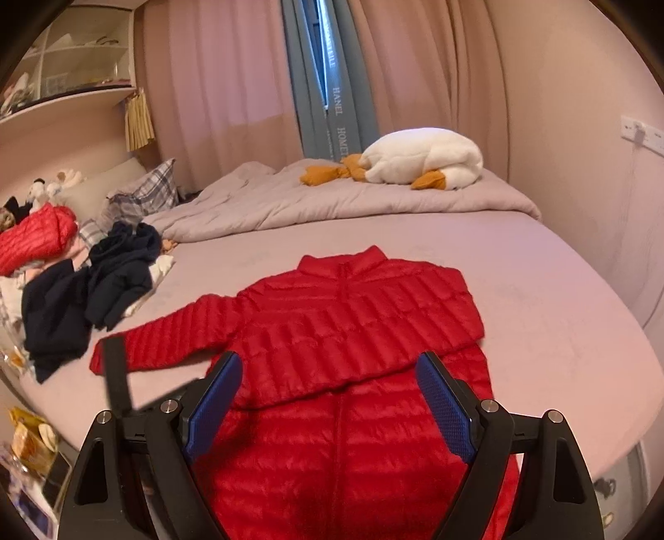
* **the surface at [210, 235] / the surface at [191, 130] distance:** 101.4 cm
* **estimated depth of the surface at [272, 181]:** 122.4 cm
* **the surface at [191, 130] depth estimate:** 125.5 cm
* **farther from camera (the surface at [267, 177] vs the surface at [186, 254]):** the surface at [267, 177]
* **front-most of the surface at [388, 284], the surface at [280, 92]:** the surface at [388, 284]
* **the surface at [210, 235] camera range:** 87.0 cm
